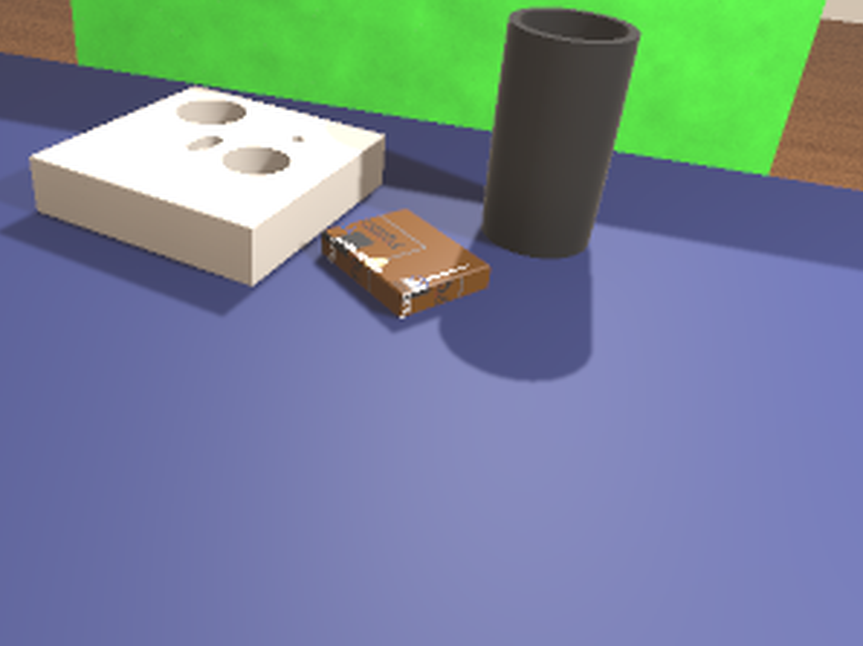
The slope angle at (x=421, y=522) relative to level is 0 degrees.
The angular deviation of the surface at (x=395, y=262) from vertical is 89 degrees.
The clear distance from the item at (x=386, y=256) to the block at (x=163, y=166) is 0.010 m.
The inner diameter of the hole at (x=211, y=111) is 0.036 m.
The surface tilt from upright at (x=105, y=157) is 90 degrees.
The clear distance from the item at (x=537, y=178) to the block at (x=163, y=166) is 0.058 m.
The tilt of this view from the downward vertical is 56 degrees.
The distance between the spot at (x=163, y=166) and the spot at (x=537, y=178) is 0.165 m.
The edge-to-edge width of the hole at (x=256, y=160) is 0.032 m.
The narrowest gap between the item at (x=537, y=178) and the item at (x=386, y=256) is 0.029 m.
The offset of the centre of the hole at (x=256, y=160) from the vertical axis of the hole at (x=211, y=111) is 0.064 m.
